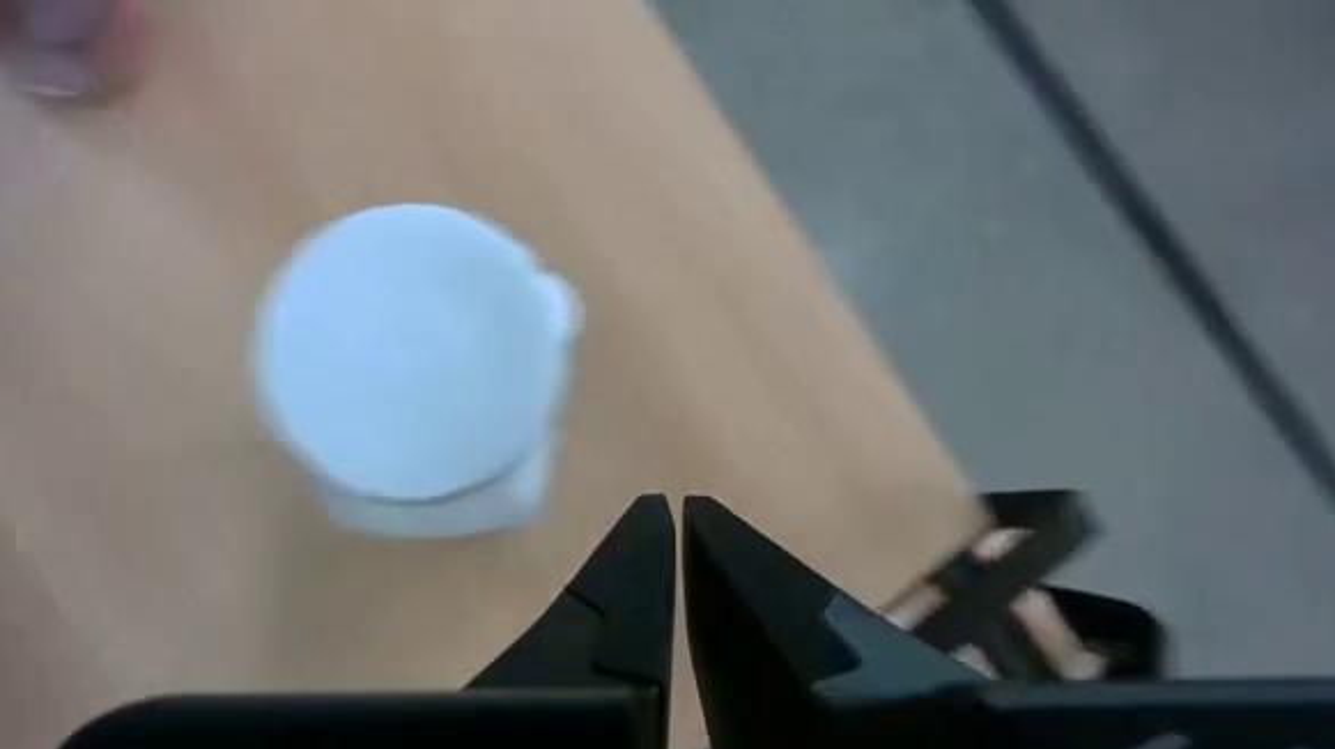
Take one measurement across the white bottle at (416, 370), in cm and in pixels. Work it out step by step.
True size ≈ 4.0 cm
Opposite edges: (254, 338), (563, 400)
Size in the image = √((563 - 254)² + (400 - 338)²) = 315 px
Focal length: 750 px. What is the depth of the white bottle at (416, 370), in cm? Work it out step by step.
Depth = focal length × true size / size in the image = 750 × 4.0 / 315 = 9.5 cm
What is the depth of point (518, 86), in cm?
19.0
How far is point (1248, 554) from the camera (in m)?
1.297
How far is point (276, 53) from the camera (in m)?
0.181
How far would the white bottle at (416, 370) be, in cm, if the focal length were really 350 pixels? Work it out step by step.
Depth = focal length × true size / size in the image = 350 × 4.0 / 315 = 4.4 cm
